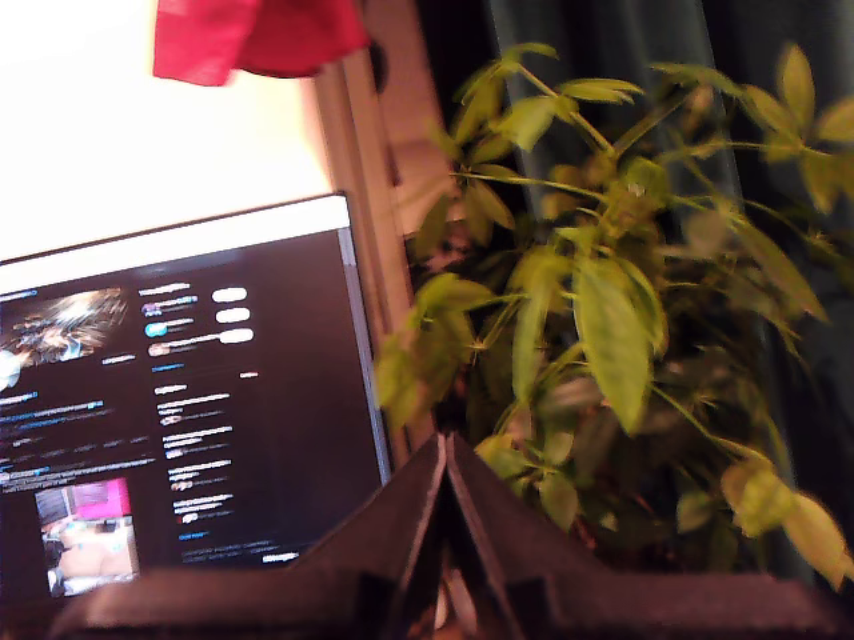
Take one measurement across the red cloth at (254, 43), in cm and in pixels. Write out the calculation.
True size ≈ 18.9 cm
Endpoints: (154, 43), (364, 43)
Size in the image = 364 - 154 = 210 px
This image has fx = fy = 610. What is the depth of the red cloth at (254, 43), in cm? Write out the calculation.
Depth = focal length · true size / size in the image = 610 · 18.9 / 210 = 54.9 cm
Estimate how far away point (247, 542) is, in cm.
53.0
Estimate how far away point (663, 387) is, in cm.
47.8
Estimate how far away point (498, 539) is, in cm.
8.6
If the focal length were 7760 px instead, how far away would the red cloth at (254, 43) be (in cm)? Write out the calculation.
Depth = focal length · true size / size in the image = 7760 · 18.9 / 210 = 698.4 cm
